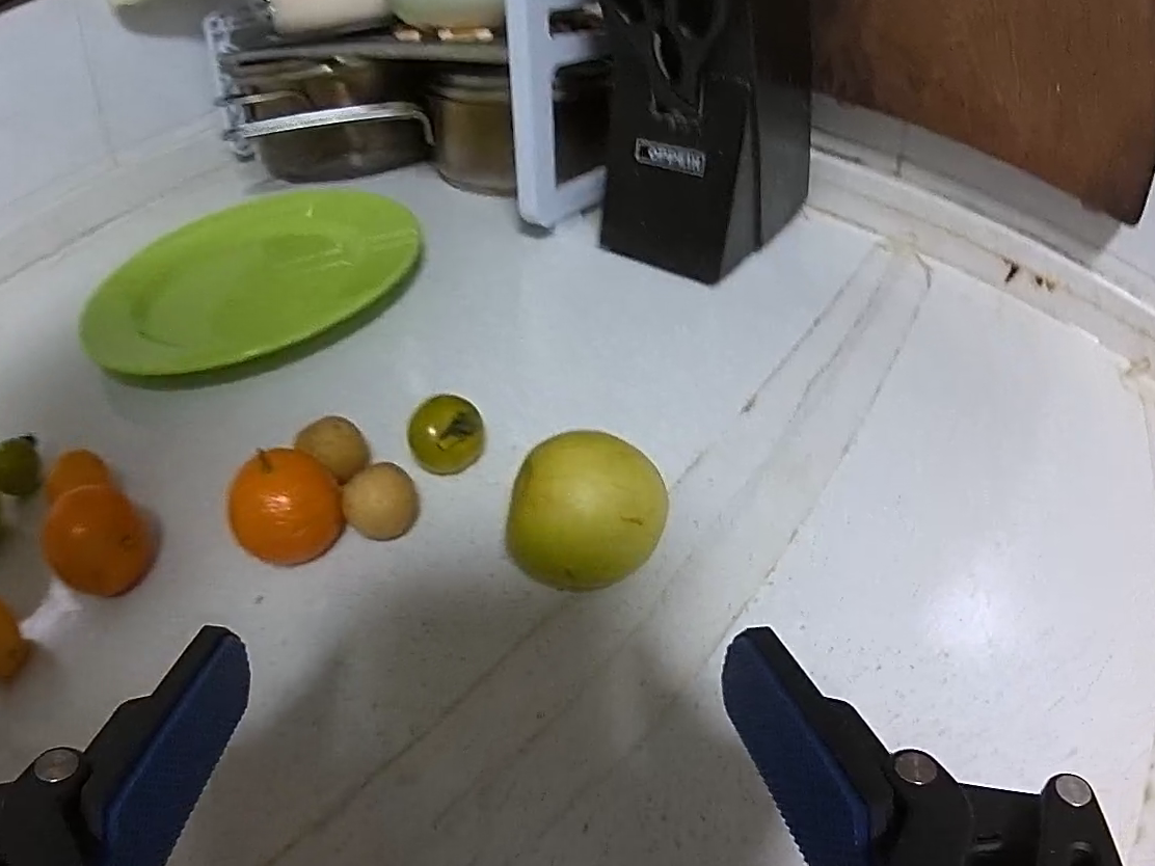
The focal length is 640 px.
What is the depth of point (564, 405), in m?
0.276
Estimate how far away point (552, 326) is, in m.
0.322
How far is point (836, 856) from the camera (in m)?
0.060
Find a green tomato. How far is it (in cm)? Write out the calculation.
Position in the image: (445, 429)
Edge pixels: (428, 399), (464, 469)
Size in the image = sqrt((464 - 428)^2 + (469 - 399)^2) = 79 px
True size: about 3.0 cm
Distance from the camera = focal length * true size / size in the image = 640 * 3.0 / 79 = 24.3 cm
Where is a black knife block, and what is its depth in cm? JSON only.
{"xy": [698, 190], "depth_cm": 31.6}
